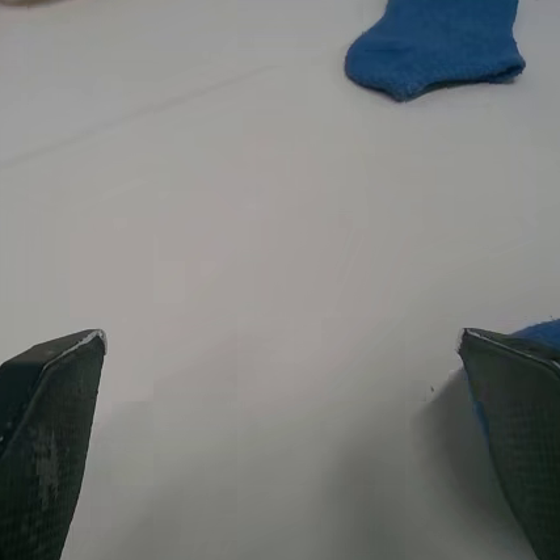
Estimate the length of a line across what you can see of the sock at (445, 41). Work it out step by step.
Real size: about 8.8 cm
Edge pixels: (356, 41), (514, 41)
Apparent size = 514 - 356 = 158 px
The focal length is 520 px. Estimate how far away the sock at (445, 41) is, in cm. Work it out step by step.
Distance from the camera = focal length * real size / apparent size = 520 * 8.8 / 158 = 29.0 cm
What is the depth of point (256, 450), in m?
0.135
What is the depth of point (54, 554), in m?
0.072
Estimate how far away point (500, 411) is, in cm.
8.6
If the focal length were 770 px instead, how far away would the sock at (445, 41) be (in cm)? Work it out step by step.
Distance from the camera = focal length * real size / apparent size = 770 * 8.8 / 158 = 42.9 cm
